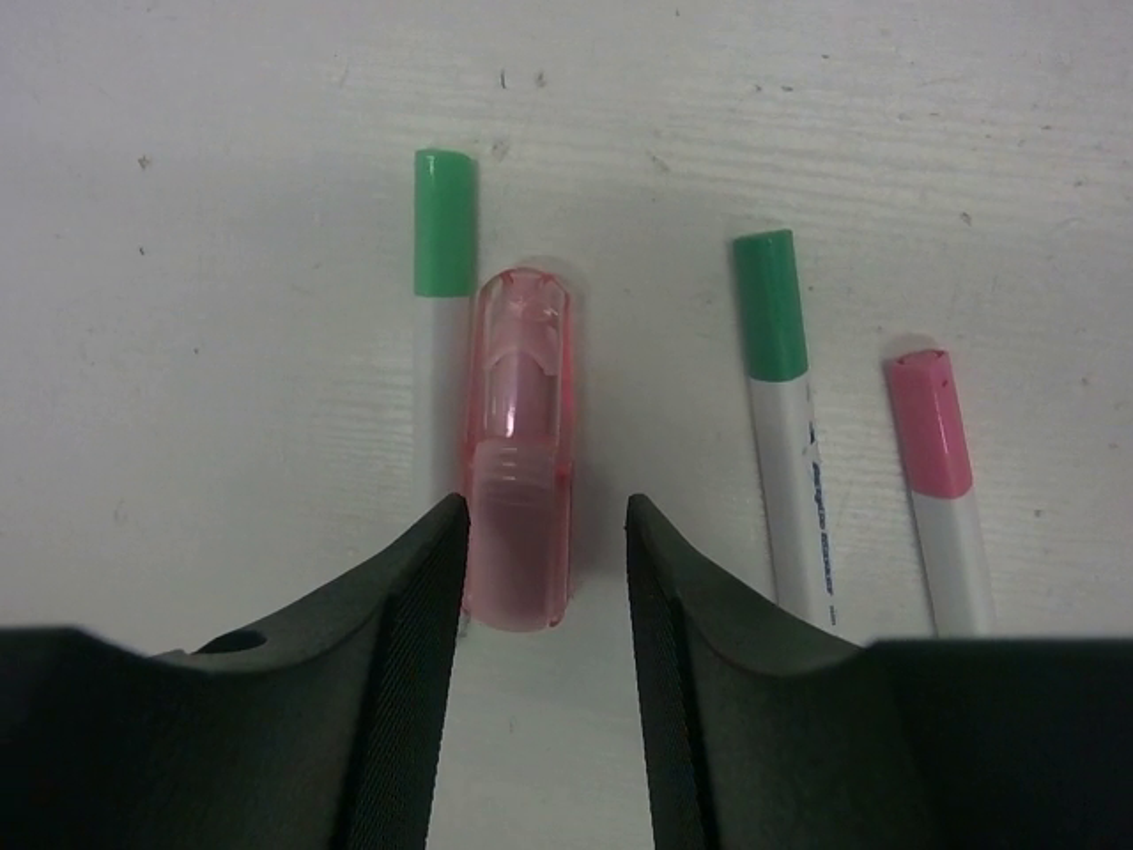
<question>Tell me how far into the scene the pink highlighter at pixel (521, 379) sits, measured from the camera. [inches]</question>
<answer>5.9 inches</answer>
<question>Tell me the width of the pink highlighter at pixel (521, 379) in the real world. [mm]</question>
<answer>24 millimetres</answer>
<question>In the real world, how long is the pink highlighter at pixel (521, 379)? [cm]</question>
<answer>8.4 centimetres</answer>
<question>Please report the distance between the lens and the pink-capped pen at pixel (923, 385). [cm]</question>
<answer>14.3 centimetres</answer>
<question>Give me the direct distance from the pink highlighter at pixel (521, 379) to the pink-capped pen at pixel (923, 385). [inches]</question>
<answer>3.3 inches</answer>
